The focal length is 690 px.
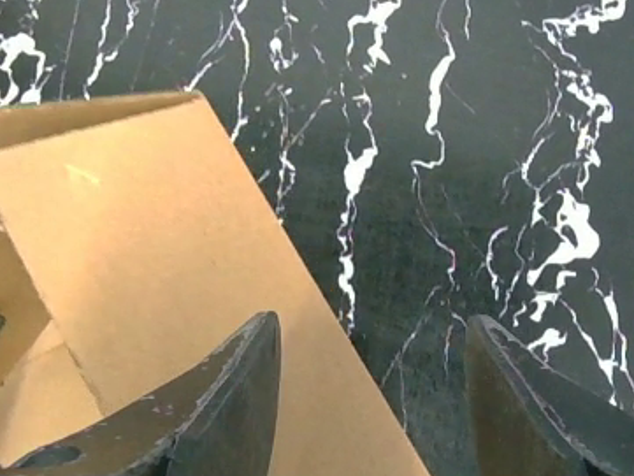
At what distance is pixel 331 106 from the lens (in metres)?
0.379

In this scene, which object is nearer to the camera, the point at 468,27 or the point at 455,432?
the point at 455,432

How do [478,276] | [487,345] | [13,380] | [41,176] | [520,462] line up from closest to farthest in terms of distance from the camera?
1. [520,462]
2. [487,345]
3. [41,176]
4. [13,380]
5. [478,276]

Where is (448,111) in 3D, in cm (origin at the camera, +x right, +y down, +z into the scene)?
(7.4, -7.1, 38.2)

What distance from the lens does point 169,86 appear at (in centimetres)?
37.7

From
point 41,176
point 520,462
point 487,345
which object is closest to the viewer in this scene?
point 520,462

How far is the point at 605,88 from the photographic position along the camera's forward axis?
1.280 feet

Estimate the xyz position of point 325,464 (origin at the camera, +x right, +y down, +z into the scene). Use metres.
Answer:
(0.002, 0.054, 0.163)

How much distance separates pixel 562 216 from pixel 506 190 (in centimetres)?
3.5

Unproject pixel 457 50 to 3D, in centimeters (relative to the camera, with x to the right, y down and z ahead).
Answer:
(8.1, -10.8, 39.0)

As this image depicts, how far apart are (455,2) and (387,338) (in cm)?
20.0

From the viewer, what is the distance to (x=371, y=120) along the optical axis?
0.378m

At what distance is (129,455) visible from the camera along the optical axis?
77 mm

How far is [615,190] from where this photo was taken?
377mm

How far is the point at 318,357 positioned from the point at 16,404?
8.56 inches

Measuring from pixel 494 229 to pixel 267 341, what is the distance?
261 millimetres

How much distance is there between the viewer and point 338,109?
37.9 cm

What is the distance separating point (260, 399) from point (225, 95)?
0.276 m

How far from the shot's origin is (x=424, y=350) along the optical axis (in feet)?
1.154

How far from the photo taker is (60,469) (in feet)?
0.234

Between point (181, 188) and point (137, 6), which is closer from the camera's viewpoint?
point (181, 188)

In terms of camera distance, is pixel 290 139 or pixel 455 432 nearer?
pixel 455 432

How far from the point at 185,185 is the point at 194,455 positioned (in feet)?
0.339
